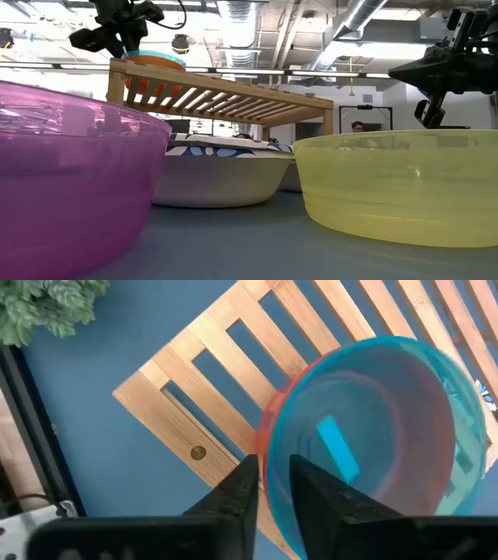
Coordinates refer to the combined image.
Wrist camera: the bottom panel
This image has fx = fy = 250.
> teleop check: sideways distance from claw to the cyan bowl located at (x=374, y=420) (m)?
right 0.067 metres
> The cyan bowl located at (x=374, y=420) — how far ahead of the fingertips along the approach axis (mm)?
52 millimetres
